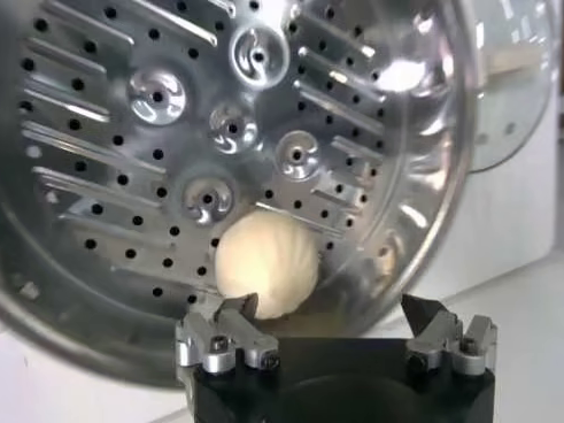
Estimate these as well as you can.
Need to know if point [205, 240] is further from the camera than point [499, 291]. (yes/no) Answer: No
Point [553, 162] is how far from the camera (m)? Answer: 0.576
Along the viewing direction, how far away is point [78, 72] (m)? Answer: 0.232
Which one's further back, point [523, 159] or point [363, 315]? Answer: point [523, 159]
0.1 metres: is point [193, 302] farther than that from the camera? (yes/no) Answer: Yes
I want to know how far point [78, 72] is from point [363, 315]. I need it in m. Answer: 0.233
